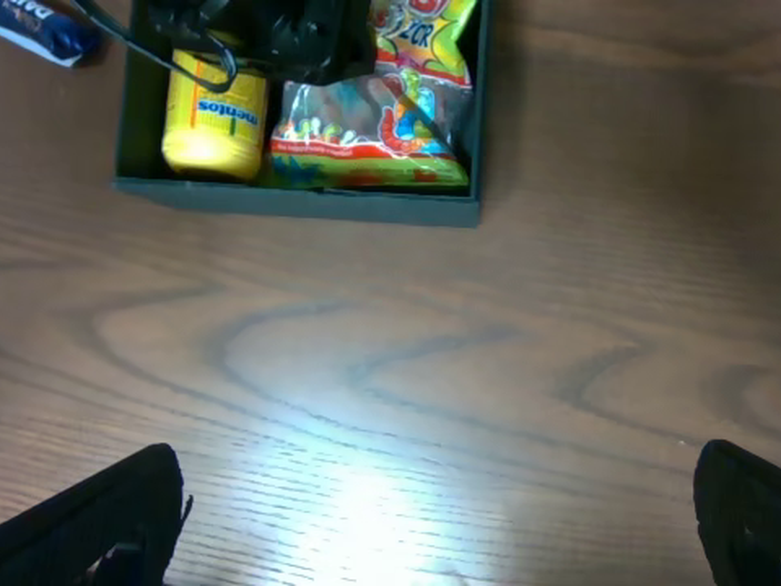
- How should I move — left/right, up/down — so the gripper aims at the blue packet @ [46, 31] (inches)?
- Left: 10.1 inches, up: 3.3 inches
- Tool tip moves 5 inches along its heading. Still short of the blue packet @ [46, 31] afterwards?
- Yes
